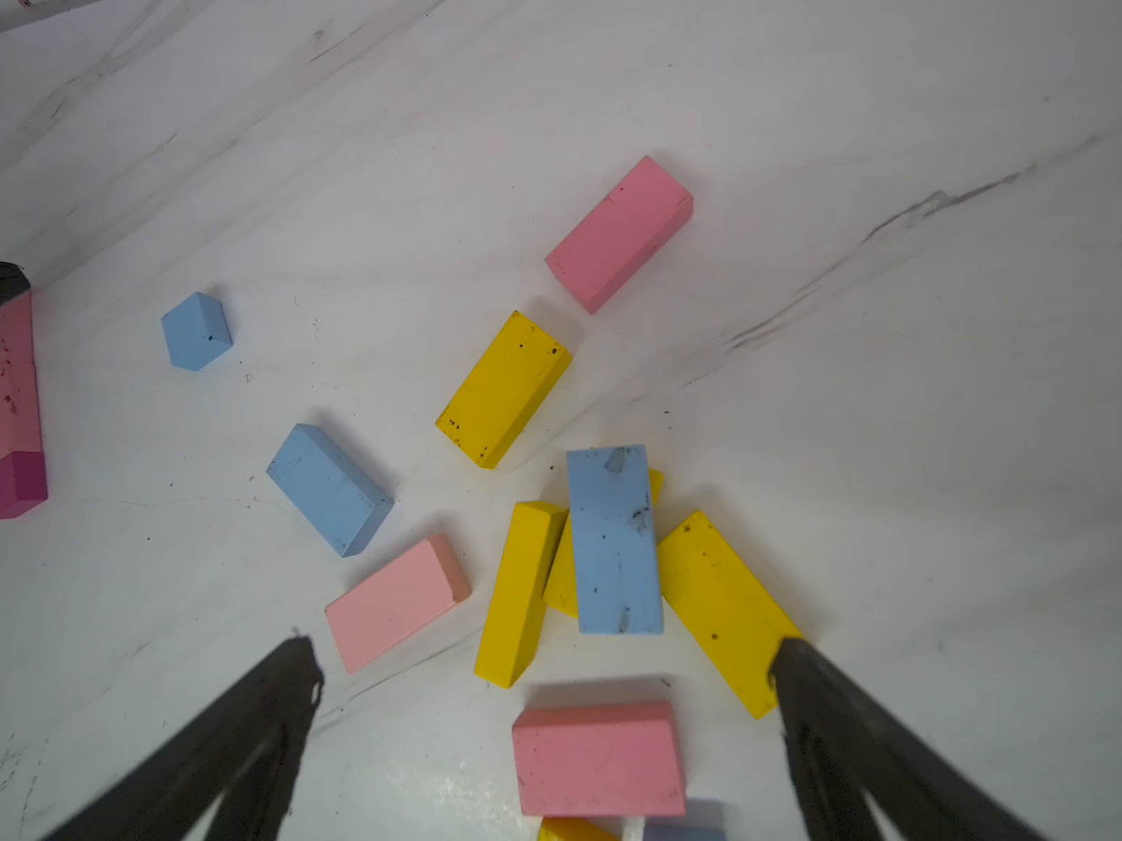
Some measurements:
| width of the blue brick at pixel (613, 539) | 1 inch |
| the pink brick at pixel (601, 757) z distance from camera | 7 inches |
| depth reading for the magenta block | 11 inches |
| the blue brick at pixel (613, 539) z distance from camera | 7 inches |
